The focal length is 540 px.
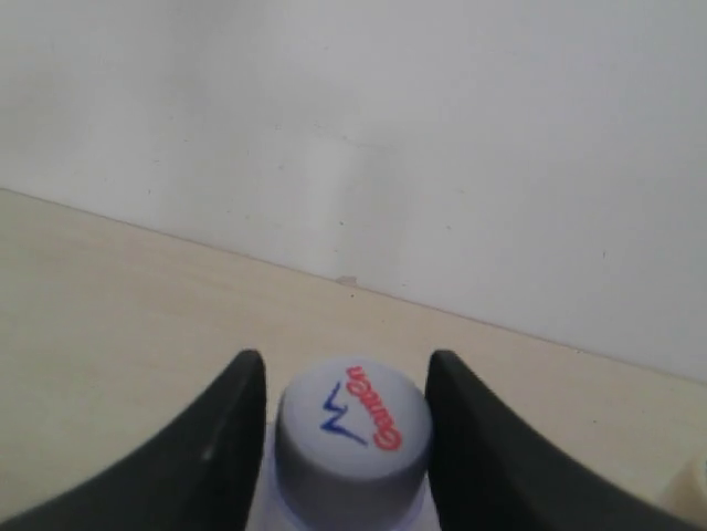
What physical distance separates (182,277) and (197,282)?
0.056ft

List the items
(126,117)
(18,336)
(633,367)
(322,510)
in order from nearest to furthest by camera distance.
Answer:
(322,510), (18,336), (633,367), (126,117)

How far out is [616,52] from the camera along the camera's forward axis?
373 mm

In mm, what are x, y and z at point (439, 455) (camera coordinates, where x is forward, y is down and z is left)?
(107, 41, -17)

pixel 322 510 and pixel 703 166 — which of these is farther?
pixel 703 166

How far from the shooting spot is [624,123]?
39.4 cm

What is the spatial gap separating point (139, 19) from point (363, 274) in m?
0.301

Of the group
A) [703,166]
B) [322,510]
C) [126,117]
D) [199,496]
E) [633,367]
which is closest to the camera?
[199,496]

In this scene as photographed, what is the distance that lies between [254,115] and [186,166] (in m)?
0.098

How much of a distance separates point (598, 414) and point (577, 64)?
26.4 cm

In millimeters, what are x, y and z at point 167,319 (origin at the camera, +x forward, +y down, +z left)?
(465, 65, 157)

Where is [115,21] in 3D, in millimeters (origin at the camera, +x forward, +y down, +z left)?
(479, -192, 206)

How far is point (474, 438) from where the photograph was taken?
0.085 metres

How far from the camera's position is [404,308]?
51.7cm

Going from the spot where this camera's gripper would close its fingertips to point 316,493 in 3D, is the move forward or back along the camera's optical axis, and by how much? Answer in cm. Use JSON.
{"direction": "back", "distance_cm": 2.3}

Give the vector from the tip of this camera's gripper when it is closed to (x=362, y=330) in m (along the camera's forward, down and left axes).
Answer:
(0.361, 0.046, -0.010)

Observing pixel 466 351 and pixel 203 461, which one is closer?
pixel 203 461

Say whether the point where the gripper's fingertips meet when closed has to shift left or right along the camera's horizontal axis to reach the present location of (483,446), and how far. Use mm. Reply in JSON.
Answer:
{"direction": "right", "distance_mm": 20}

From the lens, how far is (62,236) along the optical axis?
21.84 inches

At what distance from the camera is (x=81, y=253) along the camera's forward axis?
0.532 m

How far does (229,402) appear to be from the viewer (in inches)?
3.61

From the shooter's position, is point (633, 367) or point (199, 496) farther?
point (633, 367)

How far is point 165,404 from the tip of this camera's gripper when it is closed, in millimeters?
309

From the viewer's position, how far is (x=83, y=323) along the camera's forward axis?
0.449 meters

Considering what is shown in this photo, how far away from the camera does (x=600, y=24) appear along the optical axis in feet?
1.209

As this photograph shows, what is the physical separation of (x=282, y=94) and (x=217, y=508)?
42.2 cm

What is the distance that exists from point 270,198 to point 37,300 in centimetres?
21.7
